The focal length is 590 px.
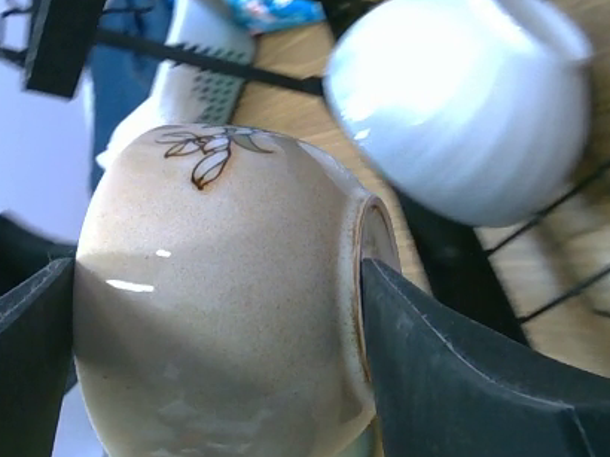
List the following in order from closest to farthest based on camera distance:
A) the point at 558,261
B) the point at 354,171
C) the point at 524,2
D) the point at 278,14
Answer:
1. the point at 524,2
2. the point at 558,261
3. the point at 354,171
4. the point at 278,14

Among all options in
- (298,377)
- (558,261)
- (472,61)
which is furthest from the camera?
(558,261)

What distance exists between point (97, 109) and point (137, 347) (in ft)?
2.08

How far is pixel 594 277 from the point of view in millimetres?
283

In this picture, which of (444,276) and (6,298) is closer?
(6,298)

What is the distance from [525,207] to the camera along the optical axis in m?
0.25

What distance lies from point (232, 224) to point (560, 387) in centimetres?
7.9

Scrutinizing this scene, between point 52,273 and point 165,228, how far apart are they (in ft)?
0.09

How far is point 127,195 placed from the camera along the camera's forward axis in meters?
0.14

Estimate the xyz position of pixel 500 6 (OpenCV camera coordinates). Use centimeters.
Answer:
(7.5, -8.5, 22.7)

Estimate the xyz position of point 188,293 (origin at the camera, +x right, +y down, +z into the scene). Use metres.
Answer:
(-0.026, 0.014, 0.129)

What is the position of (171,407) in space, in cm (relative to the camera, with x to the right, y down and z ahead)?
(-3.0, 4.0, 13.1)

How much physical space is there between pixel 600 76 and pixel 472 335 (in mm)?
242

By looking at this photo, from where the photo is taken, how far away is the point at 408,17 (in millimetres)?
235

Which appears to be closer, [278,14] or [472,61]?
[472,61]

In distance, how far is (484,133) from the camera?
0.729 ft

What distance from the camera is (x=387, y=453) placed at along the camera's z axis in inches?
5.07

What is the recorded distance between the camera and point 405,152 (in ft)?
0.76

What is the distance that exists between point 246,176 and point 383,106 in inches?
4.20

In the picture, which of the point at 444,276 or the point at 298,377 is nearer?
the point at 298,377

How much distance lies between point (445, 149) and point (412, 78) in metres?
0.03

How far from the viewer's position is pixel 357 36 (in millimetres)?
252

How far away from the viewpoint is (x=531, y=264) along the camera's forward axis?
1.023 ft
